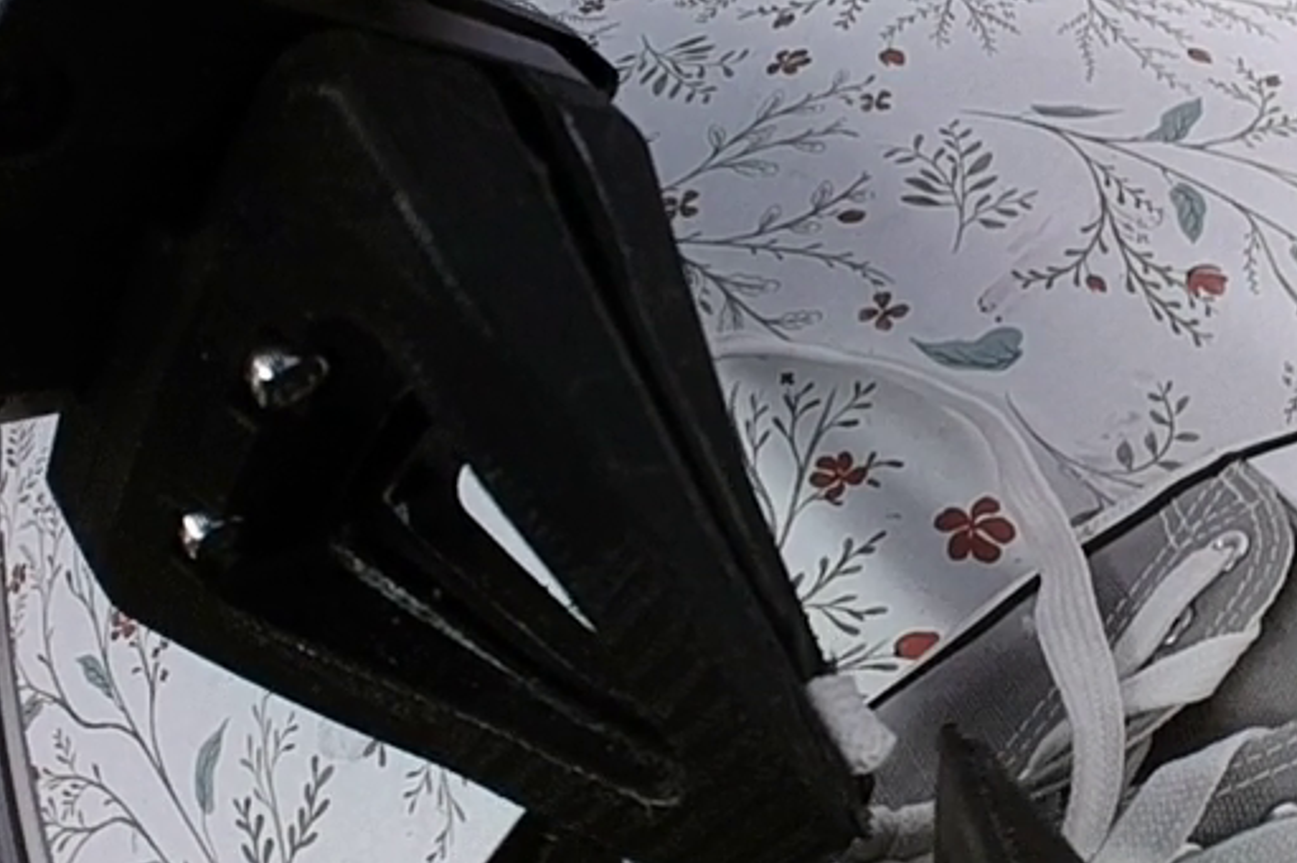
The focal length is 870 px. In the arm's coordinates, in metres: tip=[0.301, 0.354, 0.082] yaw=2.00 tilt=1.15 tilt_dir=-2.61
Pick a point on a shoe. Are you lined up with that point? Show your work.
Shoe: pixel (1283, 661)
Where the gripper would land if lowered vertically: (776, 782)
Error right in the image ~ 0.072 m
Error up in the image ~ 0.010 m
Image right, in the arm's axes = (cos(yaw), sin(yaw)) = (cos(2.00), sin(2.00)) = (-0.416, 0.909)
Image up, in the arm's axes = (-sin(yaw), cos(yaw)) = (-0.909, -0.416)
Move = error right * image right + error up * image up = 0.072 * (-0.416, 0.909) + 0.010 * (-0.909, -0.416) = (-0.039, 0.061) m
Target = tip + move = (0.301, 0.354) + (-0.039, 0.061) = (0.262, 0.415) m
Distance to move = sqrt((-0.039)**2 + 0.061**2) = 0.072 m
Lined up (within 0.02 m)? 0.072 >= 0.02, so no
